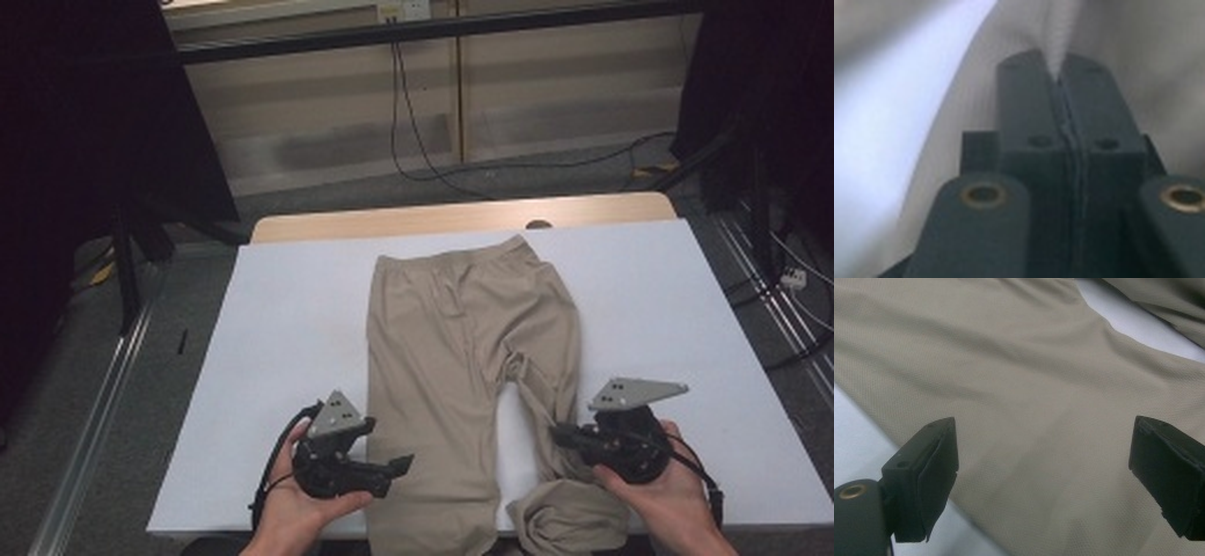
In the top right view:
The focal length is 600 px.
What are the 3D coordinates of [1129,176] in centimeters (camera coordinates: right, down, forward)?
(1.4, 0.5, 7.8)

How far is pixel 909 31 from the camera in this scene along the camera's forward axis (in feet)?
0.56

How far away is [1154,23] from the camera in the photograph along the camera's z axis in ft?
0.52

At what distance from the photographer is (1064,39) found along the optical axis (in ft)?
0.47

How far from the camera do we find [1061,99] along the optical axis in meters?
0.10

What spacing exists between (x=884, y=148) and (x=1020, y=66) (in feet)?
0.21

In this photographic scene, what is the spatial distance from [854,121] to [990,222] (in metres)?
0.10

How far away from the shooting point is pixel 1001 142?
0.262ft

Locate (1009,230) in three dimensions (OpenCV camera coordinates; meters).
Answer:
(-0.001, 0.010, 0.065)

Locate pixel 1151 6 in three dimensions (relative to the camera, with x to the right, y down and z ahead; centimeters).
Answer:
(3.6, -3.7, 16.2)

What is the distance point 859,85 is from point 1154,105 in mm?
80

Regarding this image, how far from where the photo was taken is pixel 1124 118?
0.09m

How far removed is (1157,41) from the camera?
156 millimetres

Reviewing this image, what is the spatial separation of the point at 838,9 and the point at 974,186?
12.4cm

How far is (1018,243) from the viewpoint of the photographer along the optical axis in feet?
0.21

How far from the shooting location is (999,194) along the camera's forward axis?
72 millimetres
